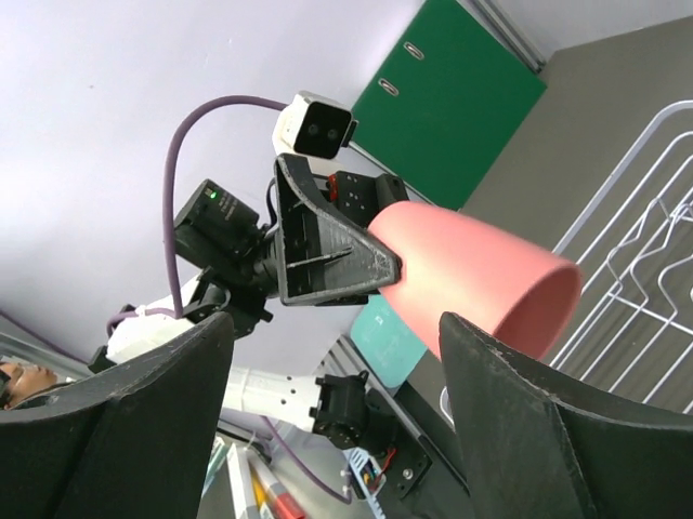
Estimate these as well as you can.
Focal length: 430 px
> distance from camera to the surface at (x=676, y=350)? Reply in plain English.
The camera's distance to the surface at (x=676, y=350) comes out to 40.8 centimeters.
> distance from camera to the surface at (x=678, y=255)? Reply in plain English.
The camera's distance to the surface at (x=678, y=255) comes out to 45.2 centimeters.
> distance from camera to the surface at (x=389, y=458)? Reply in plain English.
The camera's distance to the surface at (x=389, y=458) comes out to 62.2 centimeters.
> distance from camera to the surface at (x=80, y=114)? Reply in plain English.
The camera's distance to the surface at (x=80, y=114) comes out to 68.2 centimeters.
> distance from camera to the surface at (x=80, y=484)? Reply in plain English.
The camera's distance to the surface at (x=80, y=484) comes out to 6.2 centimeters.
